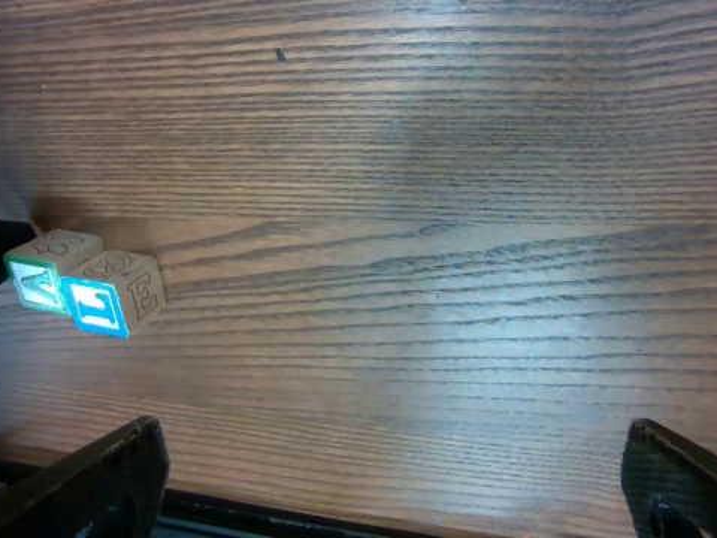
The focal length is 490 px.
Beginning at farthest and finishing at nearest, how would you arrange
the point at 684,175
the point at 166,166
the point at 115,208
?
the point at 115,208 → the point at 166,166 → the point at 684,175

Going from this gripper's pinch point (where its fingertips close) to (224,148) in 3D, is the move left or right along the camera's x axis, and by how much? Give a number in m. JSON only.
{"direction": "left", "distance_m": 0.063}

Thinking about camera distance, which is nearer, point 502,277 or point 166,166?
point 502,277

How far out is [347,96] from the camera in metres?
0.184

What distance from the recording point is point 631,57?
0.149 metres

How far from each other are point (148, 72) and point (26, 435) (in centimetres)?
30.8

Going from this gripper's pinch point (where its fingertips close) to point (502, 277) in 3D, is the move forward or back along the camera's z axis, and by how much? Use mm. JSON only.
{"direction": "forward", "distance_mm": 103}

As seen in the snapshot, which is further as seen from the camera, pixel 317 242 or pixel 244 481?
pixel 244 481

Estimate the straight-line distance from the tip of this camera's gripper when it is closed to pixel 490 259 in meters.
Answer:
0.119

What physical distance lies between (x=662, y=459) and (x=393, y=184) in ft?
0.454

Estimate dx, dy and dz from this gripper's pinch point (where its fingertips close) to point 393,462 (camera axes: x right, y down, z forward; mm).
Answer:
(14, 73, 174)

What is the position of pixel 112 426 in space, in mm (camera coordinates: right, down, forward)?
(-163, 105, 334)

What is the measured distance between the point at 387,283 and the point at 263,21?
0.376 ft

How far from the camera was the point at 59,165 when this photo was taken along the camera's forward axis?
241mm

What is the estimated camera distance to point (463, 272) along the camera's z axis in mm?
203

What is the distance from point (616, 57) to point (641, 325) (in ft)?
0.343

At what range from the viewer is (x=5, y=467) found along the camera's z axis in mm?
398

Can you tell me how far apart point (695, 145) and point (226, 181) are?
0.182 m

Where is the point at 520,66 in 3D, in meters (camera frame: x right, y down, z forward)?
(0.055, -0.069, 0.161)

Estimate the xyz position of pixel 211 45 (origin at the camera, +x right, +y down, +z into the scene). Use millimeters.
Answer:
(-56, -86, 191)

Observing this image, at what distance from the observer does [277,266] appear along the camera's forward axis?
230 millimetres

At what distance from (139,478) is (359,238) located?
0.137m

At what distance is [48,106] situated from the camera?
227mm

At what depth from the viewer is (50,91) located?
0.731ft

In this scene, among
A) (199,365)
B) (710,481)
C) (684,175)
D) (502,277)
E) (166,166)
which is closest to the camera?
(710,481)

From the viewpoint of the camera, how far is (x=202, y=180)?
0.724 ft

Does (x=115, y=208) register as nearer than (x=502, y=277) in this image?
No
